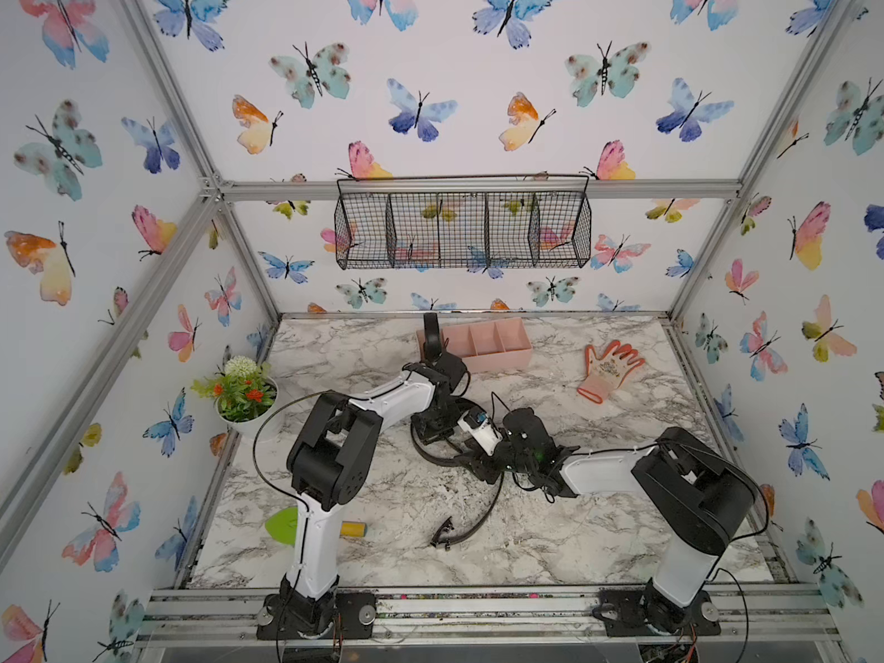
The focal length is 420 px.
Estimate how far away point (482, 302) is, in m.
1.262
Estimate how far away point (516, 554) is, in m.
0.823
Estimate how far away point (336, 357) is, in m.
1.141
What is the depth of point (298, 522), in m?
0.591
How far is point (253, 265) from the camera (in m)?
1.109
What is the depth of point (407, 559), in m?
0.818
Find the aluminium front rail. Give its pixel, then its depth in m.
(173, 616), 0.762 m
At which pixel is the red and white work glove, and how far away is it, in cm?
(604, 373), 109.1 cm
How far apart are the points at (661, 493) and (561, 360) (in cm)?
65.1
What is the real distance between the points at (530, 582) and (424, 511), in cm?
24.4
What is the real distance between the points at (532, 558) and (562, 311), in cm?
72.7
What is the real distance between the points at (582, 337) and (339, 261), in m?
0.683
